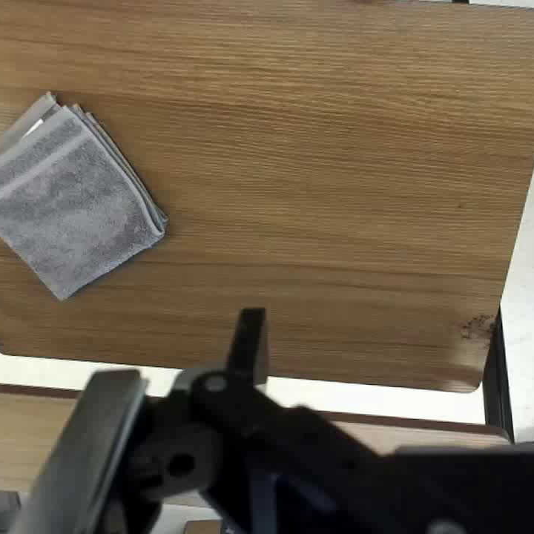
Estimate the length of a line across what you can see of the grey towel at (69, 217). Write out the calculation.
Physical size ~ 17.7 cm
Edges: (8, 129), (108, 273)
Size in the image = sqrt((108 - 8)**2 + (273 - 129)**2) = 175 px
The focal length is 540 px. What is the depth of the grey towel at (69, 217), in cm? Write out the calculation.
Depth = focal length * physical size / size in the image = 540 * 17.7 / 175 = 54.6 cm
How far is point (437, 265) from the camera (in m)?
0.61
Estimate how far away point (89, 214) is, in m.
0.57
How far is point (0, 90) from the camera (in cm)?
54.9
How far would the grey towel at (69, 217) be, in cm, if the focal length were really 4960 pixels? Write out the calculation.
Depth = focal length * physical size / size in the image = 4960 * 17.7 / 175 = 501.7 cm
